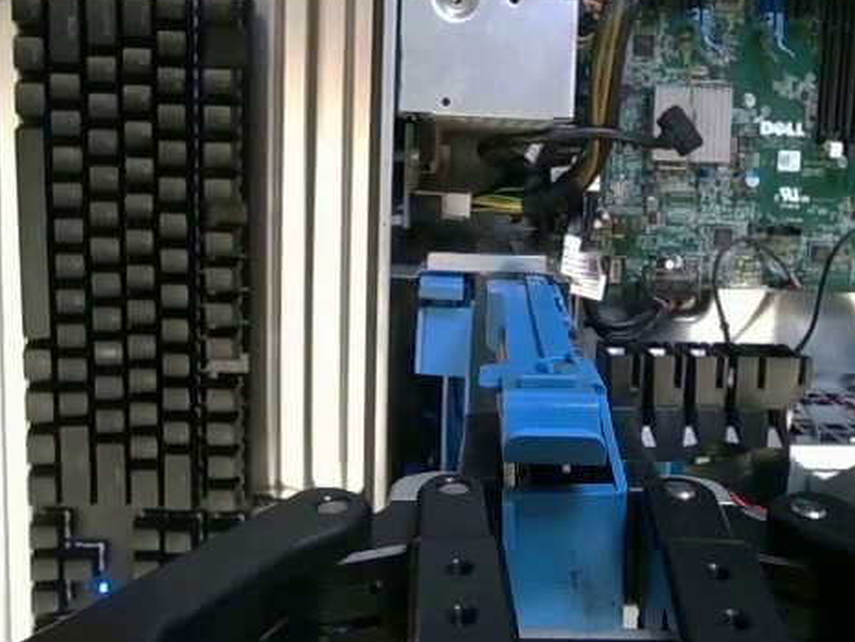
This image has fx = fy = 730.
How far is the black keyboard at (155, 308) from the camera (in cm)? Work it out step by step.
Real size ~ 12.3 cm
Endpoints: (22, 308), (247, 308)
Size in pixels = 247 - 22 = 225 px
Distance = focal length * real size / size in pixels = 730 * 12.3 / 225 = 39.9 cm
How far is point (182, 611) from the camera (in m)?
0.081
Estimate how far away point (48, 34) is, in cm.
38.3
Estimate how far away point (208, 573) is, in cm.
8.8
